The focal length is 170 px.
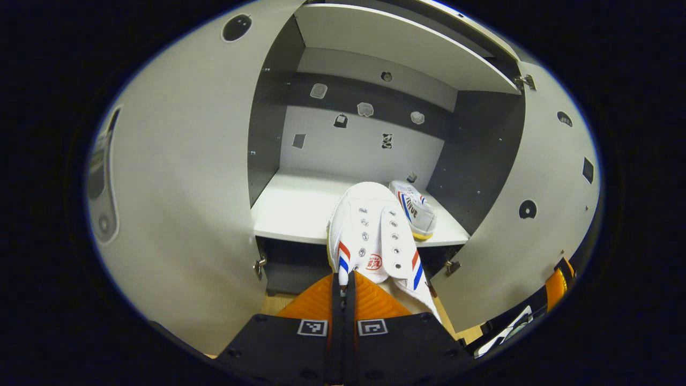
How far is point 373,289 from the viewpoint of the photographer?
0.104 meters

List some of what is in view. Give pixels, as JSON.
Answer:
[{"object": "white sneaker", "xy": [375, 236]}]

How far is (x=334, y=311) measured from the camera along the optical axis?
0.079 m

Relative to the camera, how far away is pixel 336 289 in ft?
0.343

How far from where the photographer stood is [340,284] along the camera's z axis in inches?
4.38

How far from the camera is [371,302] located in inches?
3.51

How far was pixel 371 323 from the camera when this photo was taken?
6.0 centimetres

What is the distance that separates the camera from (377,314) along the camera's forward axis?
2.93 inches
